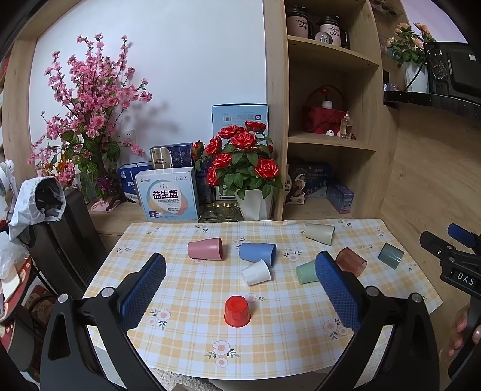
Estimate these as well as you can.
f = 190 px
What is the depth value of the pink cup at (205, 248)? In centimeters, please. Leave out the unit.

54.9

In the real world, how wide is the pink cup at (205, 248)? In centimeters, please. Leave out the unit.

6.6

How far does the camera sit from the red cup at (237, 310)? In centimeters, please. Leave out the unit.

34.3

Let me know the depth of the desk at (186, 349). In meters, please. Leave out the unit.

0.303

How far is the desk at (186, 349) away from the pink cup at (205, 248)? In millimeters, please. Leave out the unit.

309

